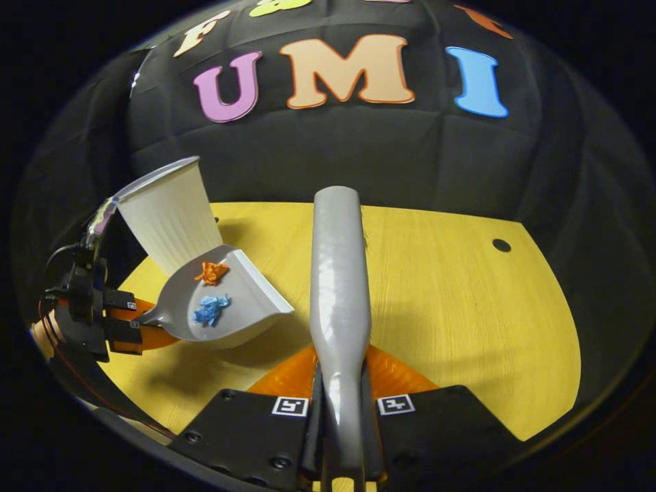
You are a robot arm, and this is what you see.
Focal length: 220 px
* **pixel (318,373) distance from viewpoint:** 92 millimeters
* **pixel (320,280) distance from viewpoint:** 119 millimeters
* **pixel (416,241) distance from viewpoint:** 471 millimeters
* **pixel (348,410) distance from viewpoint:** 75 millimeters
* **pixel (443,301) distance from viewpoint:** 327 millimeters
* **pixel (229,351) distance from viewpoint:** 281 millimeters
